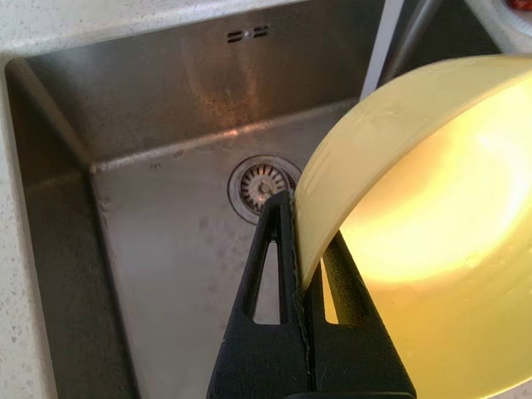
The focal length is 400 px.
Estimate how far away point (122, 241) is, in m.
0.517
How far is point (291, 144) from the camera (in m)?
0.588
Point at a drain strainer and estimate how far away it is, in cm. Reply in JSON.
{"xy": [265, 174], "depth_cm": 56.8}
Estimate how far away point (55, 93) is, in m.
0.419
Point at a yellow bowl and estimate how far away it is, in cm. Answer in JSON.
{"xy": [472, 176], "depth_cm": 15.2}
